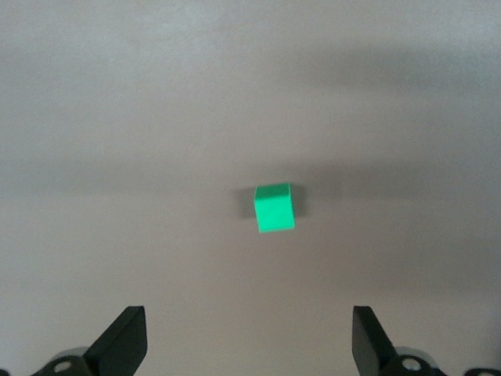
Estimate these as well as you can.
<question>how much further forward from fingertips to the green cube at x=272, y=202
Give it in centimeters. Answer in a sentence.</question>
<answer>In the pointing direction, the distance still to close between the jaws and the green cube at x=272, y=202 is 15.7 centimeters.</answer>
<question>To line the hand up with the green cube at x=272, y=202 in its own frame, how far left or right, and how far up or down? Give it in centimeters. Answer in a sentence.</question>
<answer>The in-plane displacement from the gripper axis to the green cube at x=272, y=202 amounts to 1.0 centimeters right and 4.4 centimeters up.</answer>
